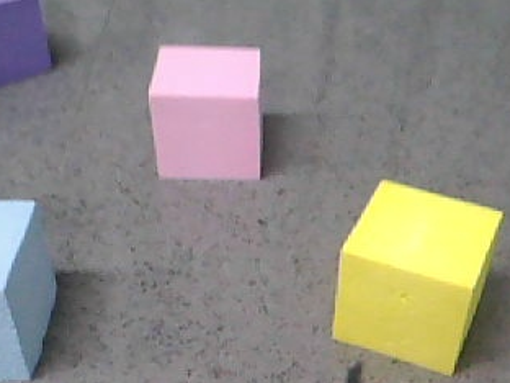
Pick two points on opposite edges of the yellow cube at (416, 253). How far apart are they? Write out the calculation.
Real size ≈ 8.1 cm
Opposite edges: (385, 353), (436, 194)
Size in the image = √((436 - 385)² + (353 - 194)²) = 167 px
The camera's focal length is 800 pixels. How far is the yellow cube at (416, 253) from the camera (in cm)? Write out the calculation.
Distance from the camera = focal length × real size / size in the image = 800 × 8.1 / 167 = 38.8 cm
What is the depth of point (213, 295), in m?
0.419
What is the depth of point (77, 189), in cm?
48.2
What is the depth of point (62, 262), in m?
0.433
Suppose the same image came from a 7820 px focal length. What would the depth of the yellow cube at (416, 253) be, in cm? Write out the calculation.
Distance from the camera = focal length × real size / size in the image = 7820 × 8.1 / 167 = 379.3 cm
